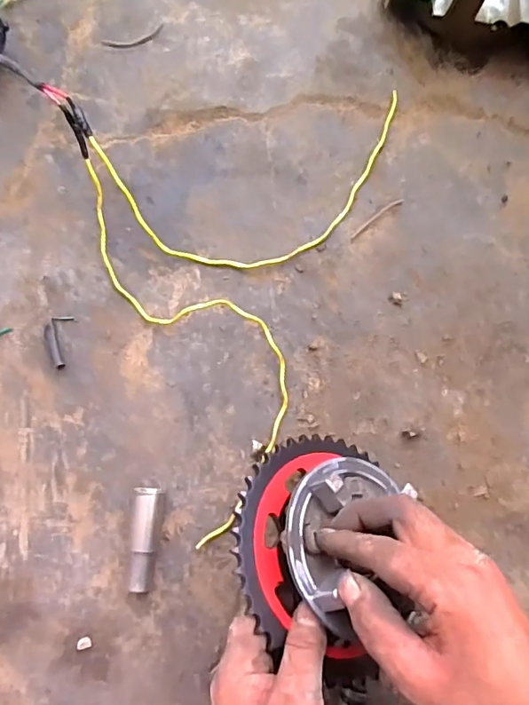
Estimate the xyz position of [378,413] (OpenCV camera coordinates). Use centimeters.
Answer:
(9.9, 5.3, 45.1)

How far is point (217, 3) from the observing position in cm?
51.2

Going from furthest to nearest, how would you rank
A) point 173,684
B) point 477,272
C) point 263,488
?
point 477,272
point 173,684
point 263,488

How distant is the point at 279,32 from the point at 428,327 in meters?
0.32

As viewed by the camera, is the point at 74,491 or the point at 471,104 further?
the point at 471,104

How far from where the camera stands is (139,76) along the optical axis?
499mm

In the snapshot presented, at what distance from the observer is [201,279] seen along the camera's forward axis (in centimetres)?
46.7

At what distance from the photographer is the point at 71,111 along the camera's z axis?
424 millimetres

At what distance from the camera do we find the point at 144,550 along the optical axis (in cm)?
41.1

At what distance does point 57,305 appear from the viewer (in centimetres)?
46.0

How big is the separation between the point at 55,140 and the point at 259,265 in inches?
8.85

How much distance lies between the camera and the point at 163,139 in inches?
19.08

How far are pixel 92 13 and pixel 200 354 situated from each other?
1.158 feet

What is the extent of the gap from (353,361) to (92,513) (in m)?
0.26

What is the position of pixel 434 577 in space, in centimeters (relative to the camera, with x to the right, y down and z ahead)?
(9.0, 11.9, 27.7)

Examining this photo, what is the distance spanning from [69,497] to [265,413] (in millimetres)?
178

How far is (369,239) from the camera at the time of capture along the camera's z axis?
47.2cm

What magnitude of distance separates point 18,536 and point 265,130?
41.3cm

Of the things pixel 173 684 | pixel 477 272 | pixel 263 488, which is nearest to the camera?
pixel 263 488

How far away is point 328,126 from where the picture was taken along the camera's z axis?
0.49m

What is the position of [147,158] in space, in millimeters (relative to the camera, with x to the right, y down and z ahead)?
(-107, -178, 480)

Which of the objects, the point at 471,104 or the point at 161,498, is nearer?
the point at 161,498
